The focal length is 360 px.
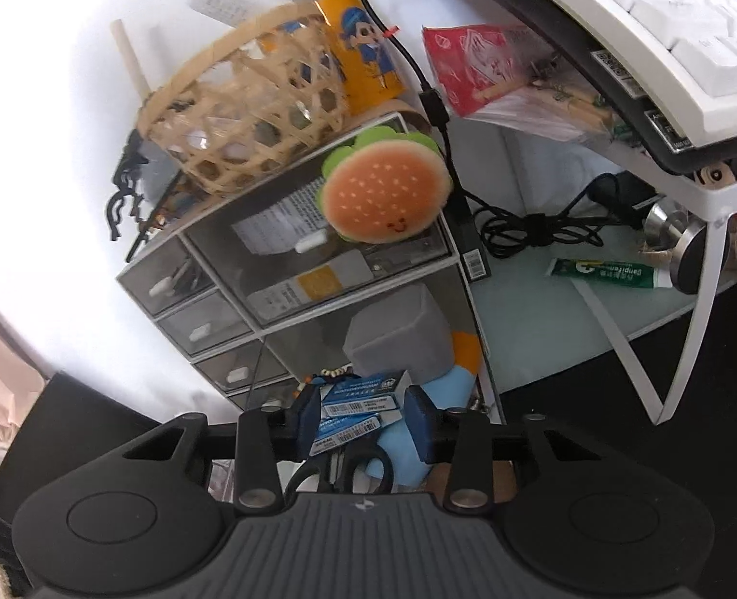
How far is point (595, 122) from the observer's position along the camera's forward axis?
12.0 centimetres

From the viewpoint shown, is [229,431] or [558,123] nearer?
[229,431]

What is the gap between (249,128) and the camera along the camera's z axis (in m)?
0.140

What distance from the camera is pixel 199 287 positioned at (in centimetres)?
22.2

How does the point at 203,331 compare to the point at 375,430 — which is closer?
the point at 375,430

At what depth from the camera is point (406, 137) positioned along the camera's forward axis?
150 mm

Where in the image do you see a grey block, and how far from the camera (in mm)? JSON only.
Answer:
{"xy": [399, 340], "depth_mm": 191}

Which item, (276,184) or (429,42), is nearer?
(429,42)

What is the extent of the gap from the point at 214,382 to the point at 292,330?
9.7 cm

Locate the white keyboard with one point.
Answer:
[684,45]

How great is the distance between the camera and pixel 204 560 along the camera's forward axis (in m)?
0.038

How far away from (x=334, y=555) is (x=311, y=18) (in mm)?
194

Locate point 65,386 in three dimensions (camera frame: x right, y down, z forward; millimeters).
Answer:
(-611, 173, 511)

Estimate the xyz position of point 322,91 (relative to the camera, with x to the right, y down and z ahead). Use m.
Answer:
(-0.022, -0.100, 0.151)

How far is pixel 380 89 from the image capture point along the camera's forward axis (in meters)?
0.215

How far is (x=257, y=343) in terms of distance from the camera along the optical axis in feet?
0.822

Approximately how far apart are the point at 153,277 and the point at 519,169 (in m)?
0.341

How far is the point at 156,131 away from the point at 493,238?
0.301 metres

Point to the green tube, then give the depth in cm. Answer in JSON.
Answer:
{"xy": [606, 272], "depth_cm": 24.9}

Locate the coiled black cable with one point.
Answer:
[534,224]

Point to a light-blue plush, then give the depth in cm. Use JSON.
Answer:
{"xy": [447, 397], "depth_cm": 19.2}

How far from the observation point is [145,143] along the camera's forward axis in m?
0.201
